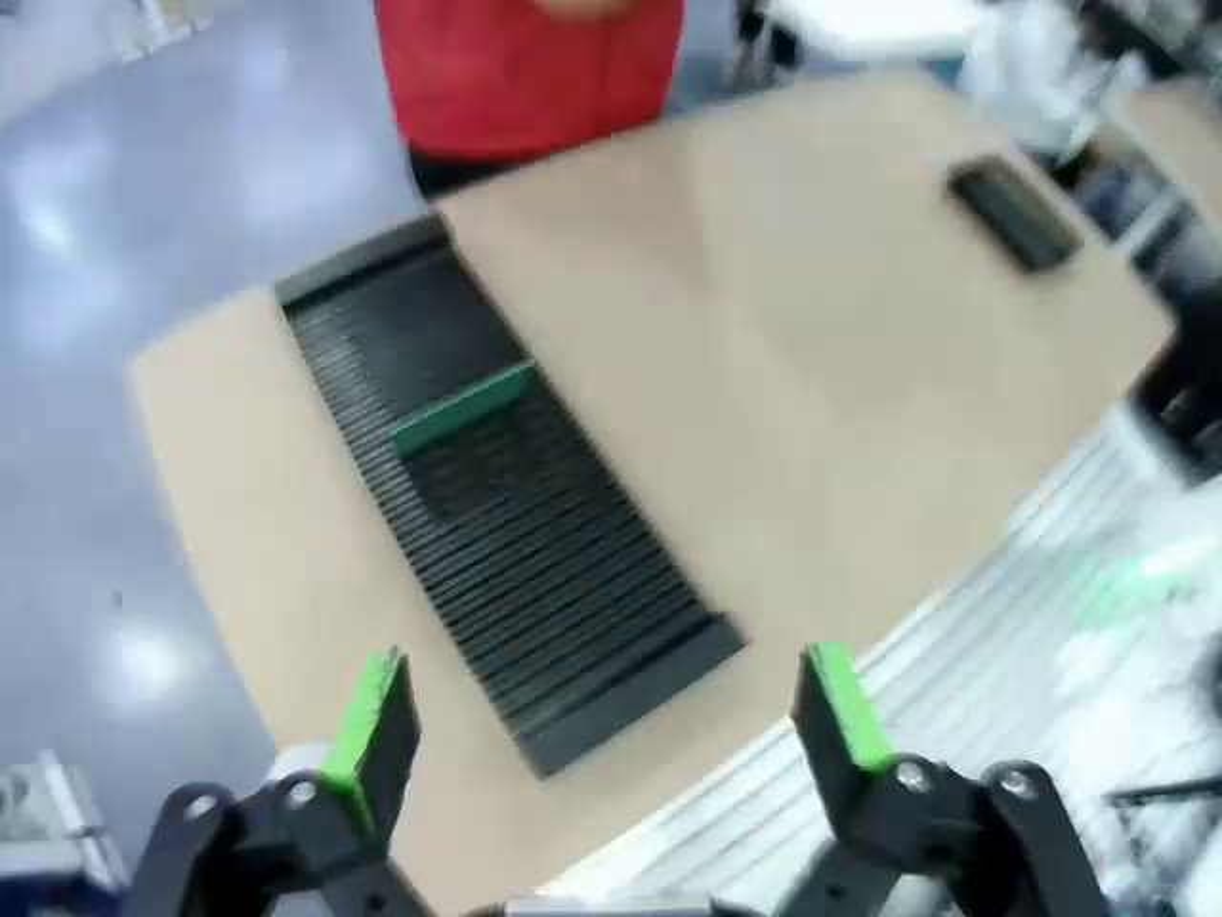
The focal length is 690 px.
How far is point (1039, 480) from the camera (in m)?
0.61
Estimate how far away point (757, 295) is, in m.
0.67
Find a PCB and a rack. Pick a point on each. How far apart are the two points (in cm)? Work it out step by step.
PCB: at (466, 405), depth ≈ 52.8 cm
Rack: at (554, 593), depth ≈ 50.5 cm
Gap across the image ≈ 15.7 cm
Depth gap = 52.8 − 50.5 = 2.3 cm
Straight-line distance = √(gap across the image² + depth gap²) = √(15.7² + 2.3²) = 15.9 cm
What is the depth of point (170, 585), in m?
1.38
